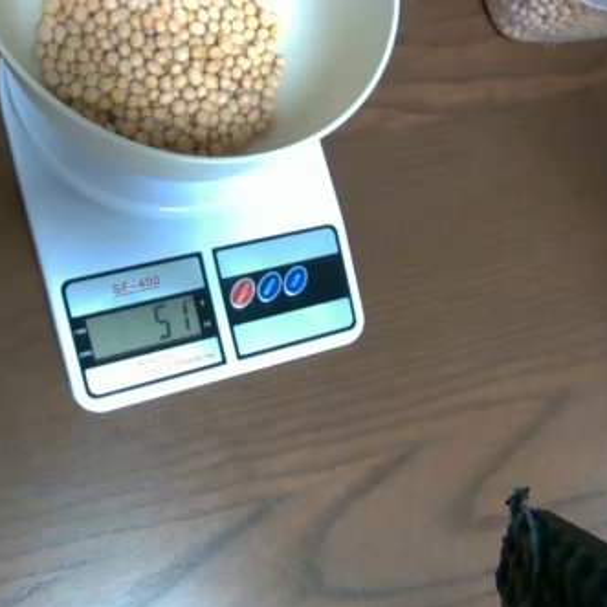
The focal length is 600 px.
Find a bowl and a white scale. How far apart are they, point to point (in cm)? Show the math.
Bowl: at (338, 30), depth ≈ 25.8 cm
White scale: at (200, 277), depth ≈ 28.6 cm
Offset in the image plane ≈ 12.2 cm
Depth offset = 28.6 - 25.8 = 2.8 cm
Total distance = √(offset in the image plane² + depth offset²) = √(12.2² + 2.8²) = 12.5 cm
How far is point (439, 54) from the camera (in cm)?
36.6
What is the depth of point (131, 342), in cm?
27.6
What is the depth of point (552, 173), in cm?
37.6
